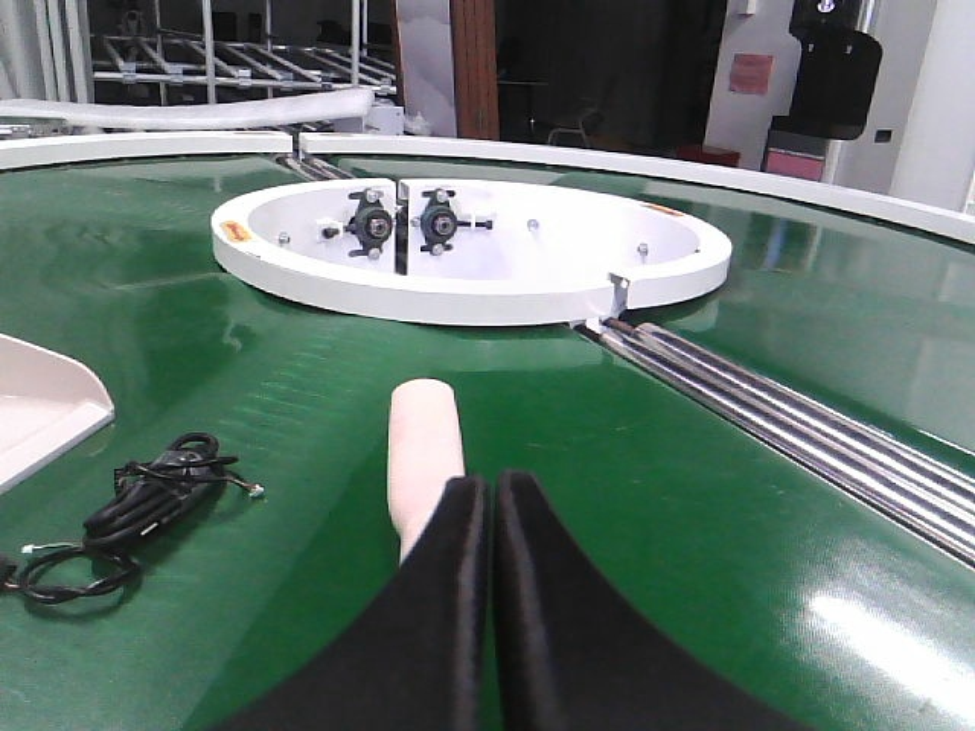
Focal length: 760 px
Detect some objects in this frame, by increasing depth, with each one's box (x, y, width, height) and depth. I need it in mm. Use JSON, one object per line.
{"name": "black cable bundle", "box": [0, 433, 264, 172], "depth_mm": 394}
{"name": "silver metal rod", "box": [594, 321, 381, 246], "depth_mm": 488}
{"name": "white flat tray", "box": [0, 334, 114, 159], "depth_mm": 509}

